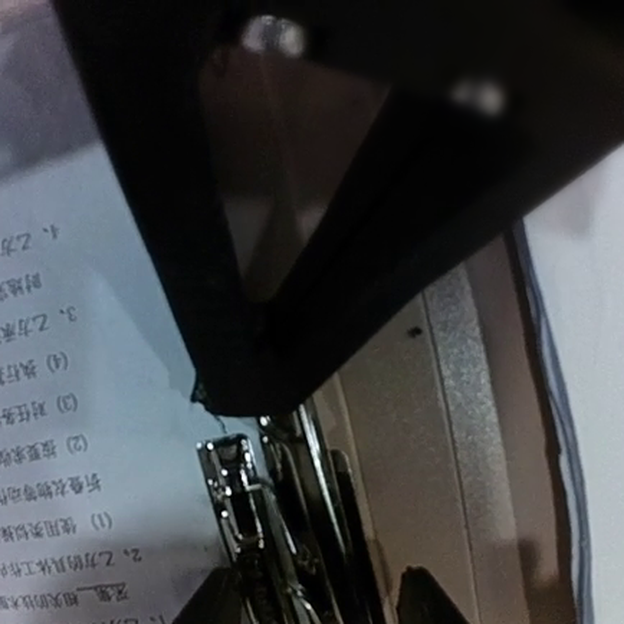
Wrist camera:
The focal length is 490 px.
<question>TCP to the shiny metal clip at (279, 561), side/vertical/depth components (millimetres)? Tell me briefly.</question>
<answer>Roughly 9 millimetres left, 3 millimetres up and 5 millimetres forward.</answer>
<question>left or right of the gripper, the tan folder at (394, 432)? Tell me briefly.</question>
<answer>The tan folder at (394, 432)? right.</answer>
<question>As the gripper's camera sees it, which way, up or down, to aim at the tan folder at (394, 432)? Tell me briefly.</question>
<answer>Needs to go up.</answer>
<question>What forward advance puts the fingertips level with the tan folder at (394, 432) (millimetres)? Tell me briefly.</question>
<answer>Something like 19 millimetres.</answer>
